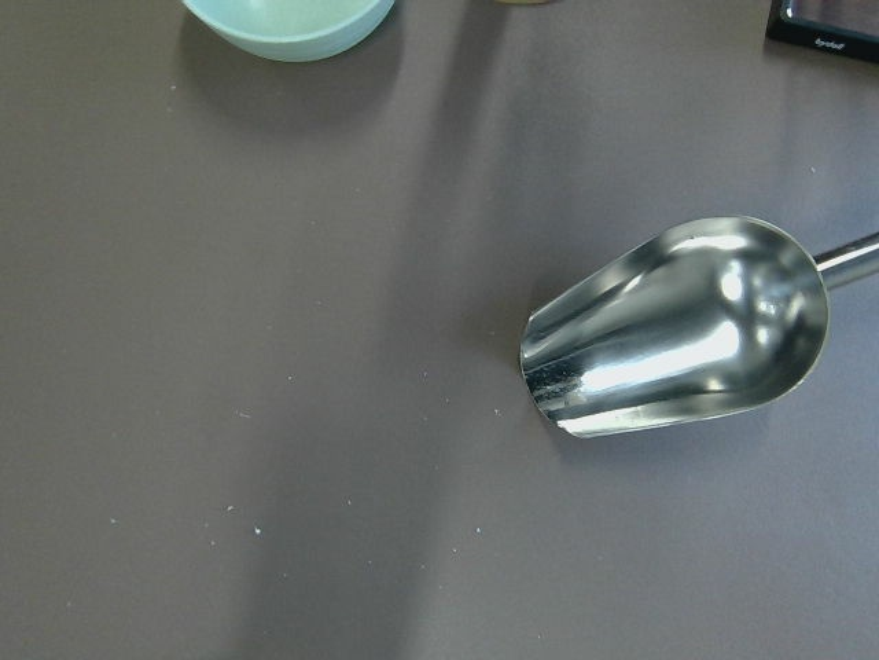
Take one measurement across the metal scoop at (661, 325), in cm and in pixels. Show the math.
Real span ≈ 15.2 cm
Endpoints: (521, 349), (827, 298)
Span in pixels = √((827 − 521)² + (349 − 298)²) = 310 px
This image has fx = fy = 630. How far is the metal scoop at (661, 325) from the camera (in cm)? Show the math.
Distance = focal length × real span / span in pixels = 630 × 15.2 / 310 = 30.9 cm
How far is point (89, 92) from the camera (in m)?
0.379
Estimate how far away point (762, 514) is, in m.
0.333
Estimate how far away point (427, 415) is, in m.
0.347
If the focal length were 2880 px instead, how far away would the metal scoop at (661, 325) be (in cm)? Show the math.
Distance = focal length × real span / span in pixels = 2880 × 15.2 / 310 = 141.2 cm
